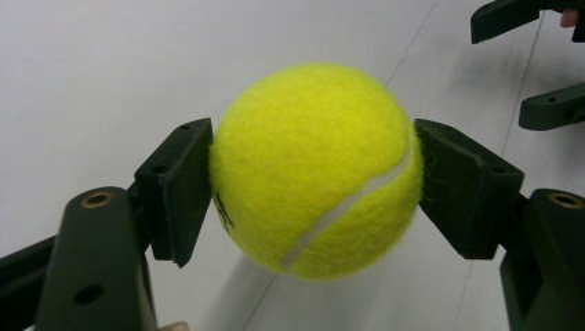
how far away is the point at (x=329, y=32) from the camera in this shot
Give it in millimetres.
~248 mm.
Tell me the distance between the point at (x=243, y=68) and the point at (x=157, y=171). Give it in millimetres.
~158 mm.
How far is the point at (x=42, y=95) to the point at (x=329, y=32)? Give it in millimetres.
~210 mm.
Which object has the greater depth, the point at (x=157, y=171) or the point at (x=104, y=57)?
The point at (x=104, y=57).
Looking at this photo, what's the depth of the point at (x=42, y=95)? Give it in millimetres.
~191 mm.
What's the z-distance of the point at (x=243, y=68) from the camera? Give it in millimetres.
~219 mm.
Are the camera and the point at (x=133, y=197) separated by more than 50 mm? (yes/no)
Yes.
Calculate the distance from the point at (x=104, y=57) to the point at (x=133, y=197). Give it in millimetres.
~183 mm.
